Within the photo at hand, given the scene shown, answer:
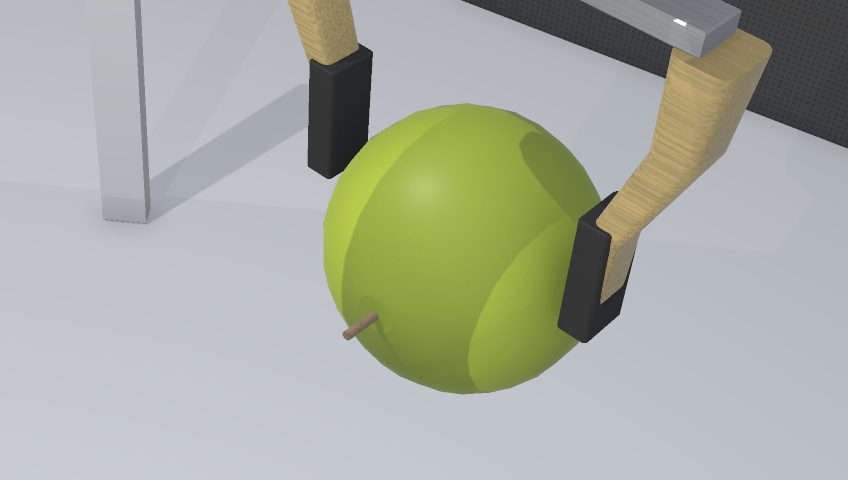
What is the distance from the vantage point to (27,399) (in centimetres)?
164.7

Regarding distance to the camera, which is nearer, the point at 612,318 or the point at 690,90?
the point at 690,90

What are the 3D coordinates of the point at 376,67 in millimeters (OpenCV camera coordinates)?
(-83, -303, 2304)

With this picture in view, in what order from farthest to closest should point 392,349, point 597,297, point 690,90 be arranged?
1. point 392,349
2. point 597,297
3. point 690,90

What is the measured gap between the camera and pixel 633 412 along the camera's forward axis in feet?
5.67

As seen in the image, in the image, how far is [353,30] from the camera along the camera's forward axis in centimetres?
33.1

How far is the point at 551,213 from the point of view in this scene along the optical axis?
312 millimetres

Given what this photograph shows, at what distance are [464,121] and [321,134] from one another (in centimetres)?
4.0

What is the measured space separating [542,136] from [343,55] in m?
0.05

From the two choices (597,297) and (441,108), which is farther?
(441,108)

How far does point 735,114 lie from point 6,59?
211.9 cm

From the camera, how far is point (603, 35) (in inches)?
93.98

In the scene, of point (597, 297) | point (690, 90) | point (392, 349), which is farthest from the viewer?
point (392, 349)

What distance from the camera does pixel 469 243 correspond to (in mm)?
305

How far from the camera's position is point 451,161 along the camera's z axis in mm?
312

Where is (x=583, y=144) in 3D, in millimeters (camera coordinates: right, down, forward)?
(266, -159, 2185)

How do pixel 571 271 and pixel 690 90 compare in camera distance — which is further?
pixel 571 271

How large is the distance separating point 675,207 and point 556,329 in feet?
5.90

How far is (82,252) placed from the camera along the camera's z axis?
1.86m

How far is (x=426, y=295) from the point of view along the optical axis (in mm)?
310

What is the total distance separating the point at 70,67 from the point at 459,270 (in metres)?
2.02

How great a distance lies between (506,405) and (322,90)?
141.6 cm

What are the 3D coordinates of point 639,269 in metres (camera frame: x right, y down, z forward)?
(0.321, 0.044, 1.953)
